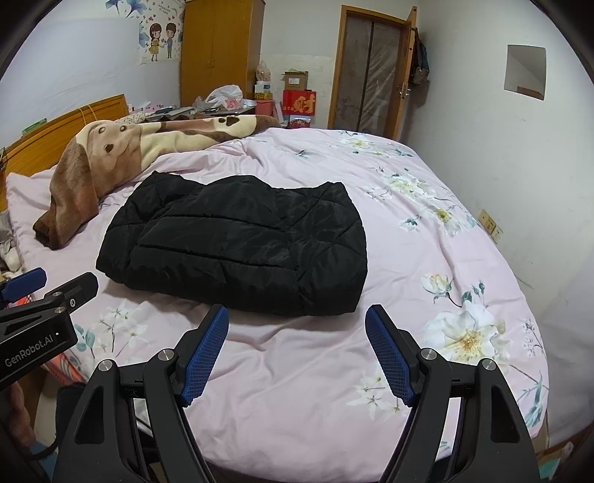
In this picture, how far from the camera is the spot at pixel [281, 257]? I'd estimate 34.2 cm.
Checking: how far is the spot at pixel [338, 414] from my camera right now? I'd estimate 24.5 cm.
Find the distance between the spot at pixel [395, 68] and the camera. 220.5 cm or so.
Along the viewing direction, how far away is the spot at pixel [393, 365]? Maybe 7.9 cm.
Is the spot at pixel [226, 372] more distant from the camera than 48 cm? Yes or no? No
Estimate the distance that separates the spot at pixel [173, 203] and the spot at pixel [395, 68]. approx 342.9 cm
